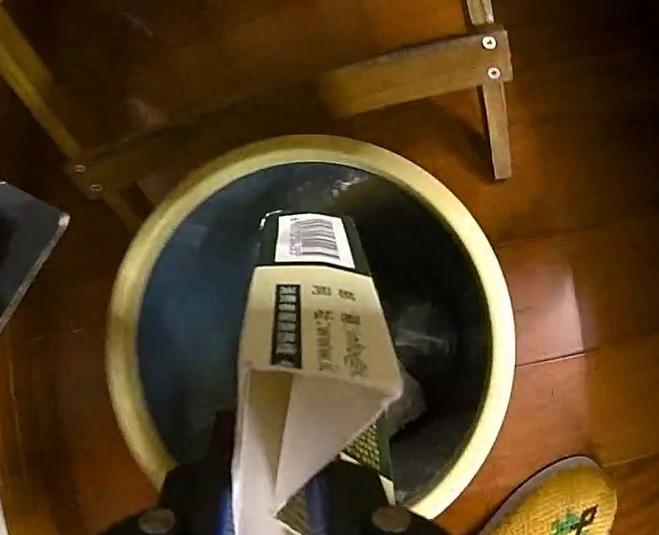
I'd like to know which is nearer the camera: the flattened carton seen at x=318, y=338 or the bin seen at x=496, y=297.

the flattened carton

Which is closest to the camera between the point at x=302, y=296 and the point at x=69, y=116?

the point at x=302, y=296

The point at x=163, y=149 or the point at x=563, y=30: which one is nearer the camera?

the point at x=163, y=149

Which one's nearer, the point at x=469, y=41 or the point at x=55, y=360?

the point at x=469, y=41

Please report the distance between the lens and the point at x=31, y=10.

27 inches

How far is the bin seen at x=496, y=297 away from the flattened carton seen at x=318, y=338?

6 inches

